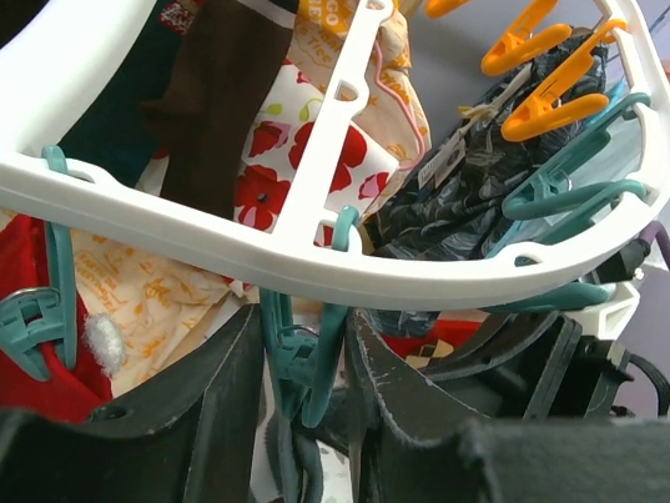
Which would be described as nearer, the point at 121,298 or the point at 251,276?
the point at 251,276

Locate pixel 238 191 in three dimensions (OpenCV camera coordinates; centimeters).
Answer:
(-8.6, -5.4, 43.3)

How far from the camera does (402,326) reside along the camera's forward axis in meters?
0.60

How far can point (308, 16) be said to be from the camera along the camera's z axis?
0.37 metres

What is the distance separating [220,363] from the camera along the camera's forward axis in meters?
0.10

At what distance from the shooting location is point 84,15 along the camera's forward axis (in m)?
0.14

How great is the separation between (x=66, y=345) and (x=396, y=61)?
322mm

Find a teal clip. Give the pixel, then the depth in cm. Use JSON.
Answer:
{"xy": [298, 351], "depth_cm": 13.7}

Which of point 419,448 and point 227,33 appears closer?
point 419,448

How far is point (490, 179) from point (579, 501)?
0.52m

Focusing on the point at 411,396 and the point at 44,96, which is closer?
the point at 411,396

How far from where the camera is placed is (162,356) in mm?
515

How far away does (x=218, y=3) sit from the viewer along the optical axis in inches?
12.99

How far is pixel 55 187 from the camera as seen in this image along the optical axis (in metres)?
0.10

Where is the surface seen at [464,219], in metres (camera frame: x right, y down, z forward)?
(0.146, -0.037, 0.550)

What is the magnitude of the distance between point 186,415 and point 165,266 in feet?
1.63

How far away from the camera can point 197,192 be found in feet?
1.33

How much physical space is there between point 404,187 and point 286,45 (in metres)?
0.53
